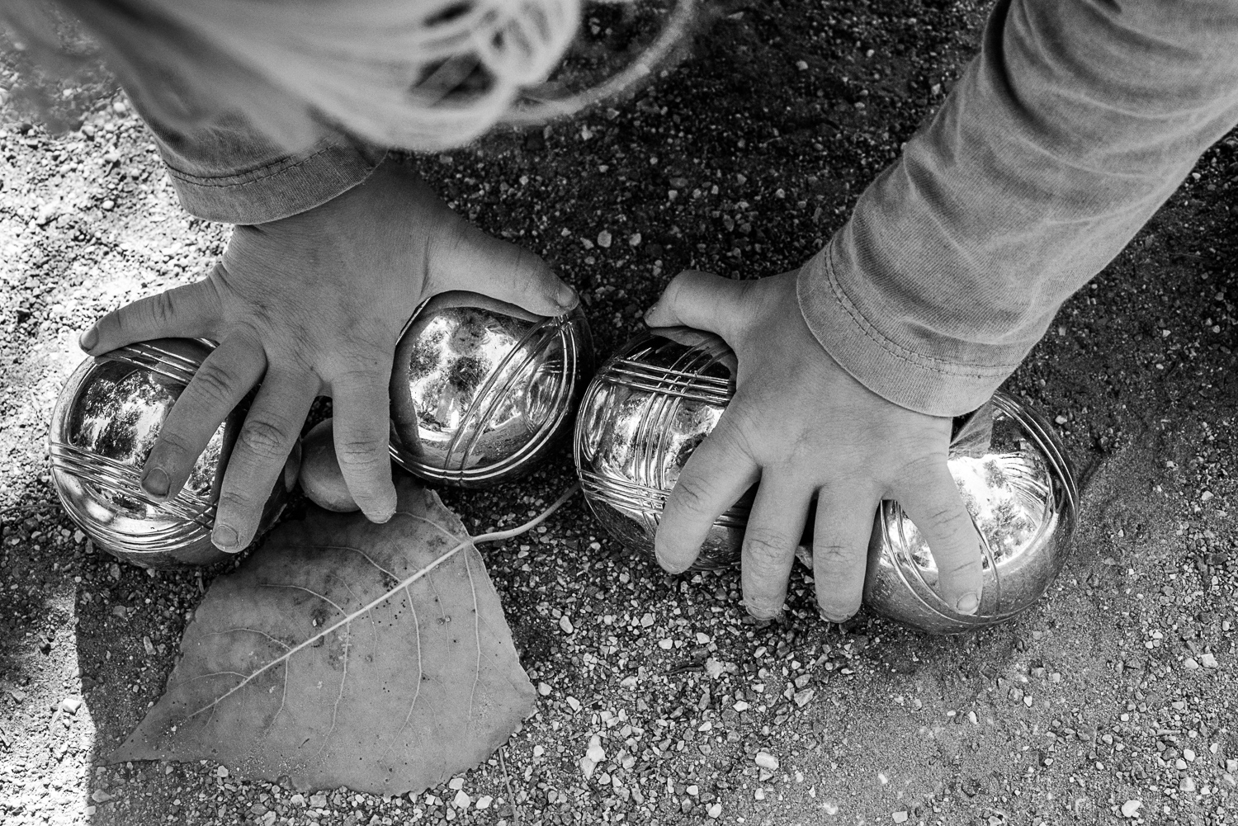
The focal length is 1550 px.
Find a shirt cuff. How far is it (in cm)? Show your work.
Position in the image: (890, 356)
Endpoints: (799, 299), (987, 400)
Span in pixels = √((987 − 799)² + (400 − 299)²) = 213 px
Actual span ≈ 6.4 cm
Distance = focal length × actual span / span in pixels = 1550 × 6.4 / 213 = 46.6 cm
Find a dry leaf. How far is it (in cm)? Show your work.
Position in the image: (346, 659)
Endpoints: (111, 756), (502, 618)
Span in pixels = √((502 − 111)² + (756 − 618)²) = 415 px
Actual span ≈ 14.0 cm
Distance = focal length × actual span / span in pixels = 1550 × 14.0 / 415 = 52.3 cm
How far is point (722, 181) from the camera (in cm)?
59.6
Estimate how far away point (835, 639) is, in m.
0.547
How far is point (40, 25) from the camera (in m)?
0.348
